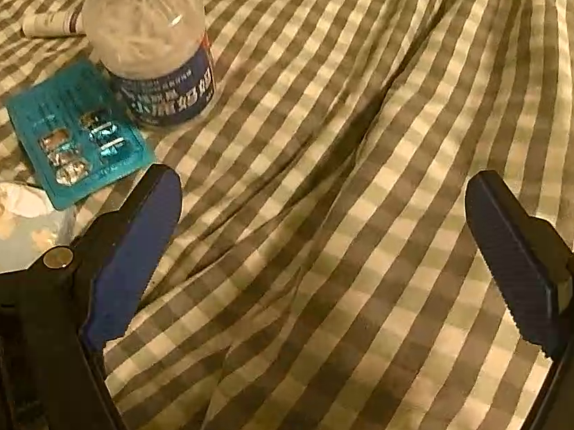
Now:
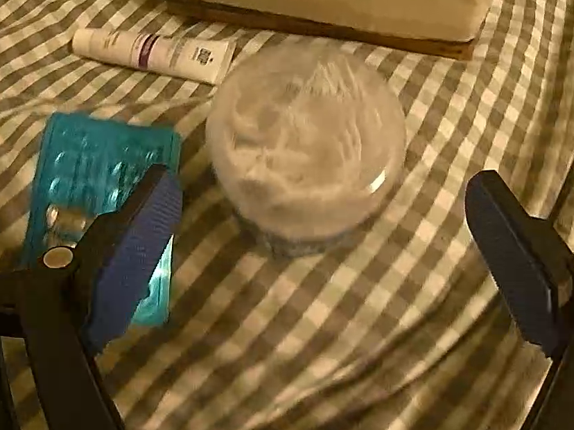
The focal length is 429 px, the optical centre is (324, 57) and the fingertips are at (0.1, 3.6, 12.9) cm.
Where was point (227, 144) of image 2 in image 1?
[104, 36]
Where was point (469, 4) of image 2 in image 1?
out of view
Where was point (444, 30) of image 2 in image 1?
out of view
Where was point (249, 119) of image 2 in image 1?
[113, 15]
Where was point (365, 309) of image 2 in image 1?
[223, 159]
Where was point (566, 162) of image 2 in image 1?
[399, 42]
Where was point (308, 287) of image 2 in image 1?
[178, 148]
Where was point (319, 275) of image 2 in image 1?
[187, 138]
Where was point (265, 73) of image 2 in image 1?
out of view
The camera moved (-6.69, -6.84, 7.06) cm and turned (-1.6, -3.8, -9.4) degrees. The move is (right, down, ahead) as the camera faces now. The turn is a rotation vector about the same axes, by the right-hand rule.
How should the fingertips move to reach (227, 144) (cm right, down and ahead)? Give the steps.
Match in image 1: (104, 36)
Lens distortion: too large to triangulate
Depth ≈ 12.5 cm
Right of the camera = (x − centre x) × depth / focal length = (227 − 324) × 12.5 / 429 = -2.8 cm
Down from the camera = (y − centre y) × depth / focal length = (144 − 57) × 12.5 / 429 = 2.5 cm
From the fingertips = (right, down, depth) − fingertips = (-2.8, 2.5, 12.5) − (0.1, 3.6, 12.9) = (-2.9, -1.1, -0.4) cm
Would closing now pinch that exact spot? maybe
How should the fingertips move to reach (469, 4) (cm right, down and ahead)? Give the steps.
Match in image 1: out of view, so can't triangulate
Depth ≈ 23.7 cm
Right of the camera ≈ 8.4 cm
Down from the camera ≈ -3.1 cm
From the fingertips = (right, down, depth) − fingertips = (8.4, -3.1, 23.7) − (0.1, 3.6, 12.9) = (8.3, -6.7, 10.8) cm
Would closing now pinch that exact spot? no
